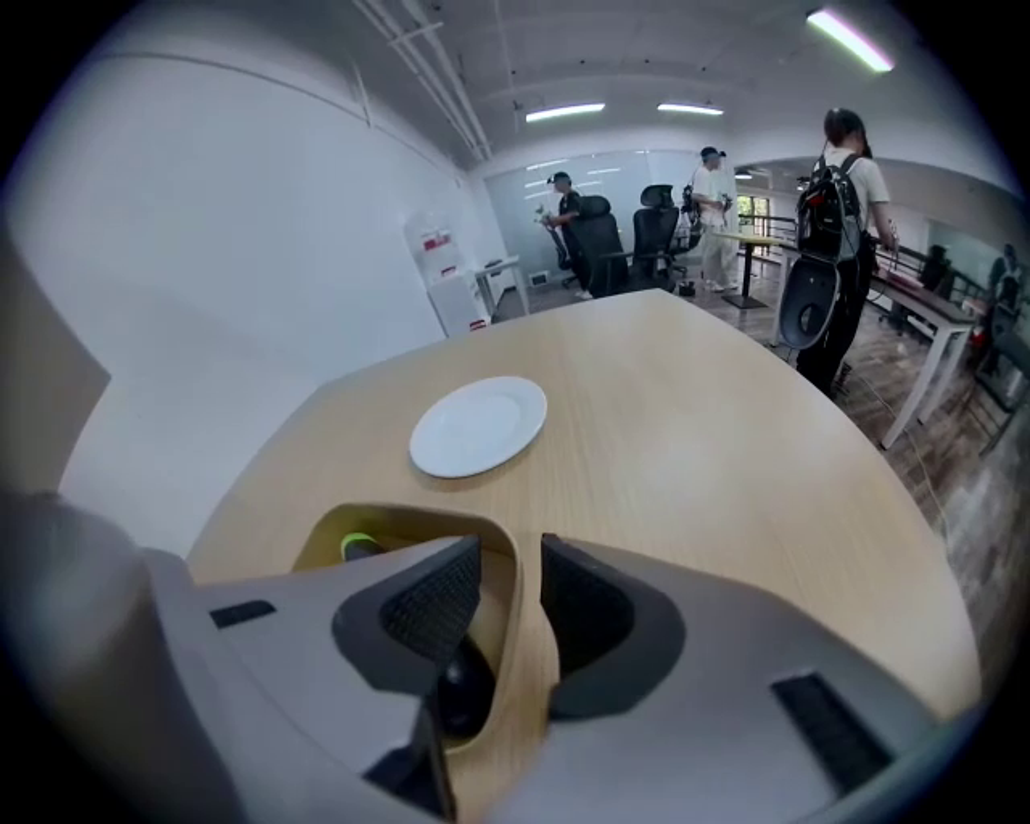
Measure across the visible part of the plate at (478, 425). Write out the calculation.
Physical size ~ 15.1 cm
Edges: (411, 460), (543, 394)
Size in pixels = sqrt((543 - 411)**2 + (460 - 394)**2) = 148 px
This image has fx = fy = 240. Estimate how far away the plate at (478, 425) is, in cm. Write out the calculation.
Distance = focal length * physical size / size in pixels = 240 * 15.1 / 148 = 24.5 cm
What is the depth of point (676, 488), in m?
0.143
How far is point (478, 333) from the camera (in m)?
0.507
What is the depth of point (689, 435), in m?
0.171
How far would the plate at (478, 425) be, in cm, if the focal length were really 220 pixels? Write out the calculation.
Distance = focal length * physical size / size in pixels = 220 * 15.1 / 148 = 22.4 cm
